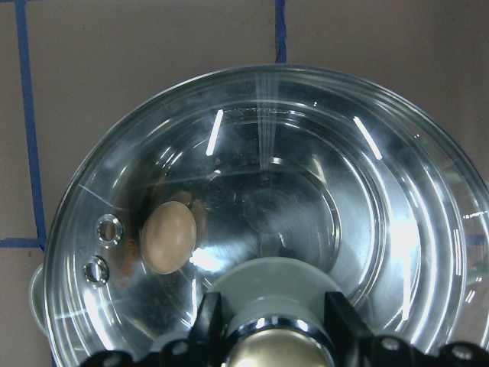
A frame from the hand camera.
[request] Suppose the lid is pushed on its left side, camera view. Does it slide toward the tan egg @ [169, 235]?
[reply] no
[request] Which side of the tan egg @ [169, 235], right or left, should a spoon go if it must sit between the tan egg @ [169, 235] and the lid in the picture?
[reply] right
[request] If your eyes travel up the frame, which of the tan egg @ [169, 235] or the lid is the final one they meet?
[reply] the lid
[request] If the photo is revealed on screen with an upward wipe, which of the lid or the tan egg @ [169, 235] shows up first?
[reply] the tan egg
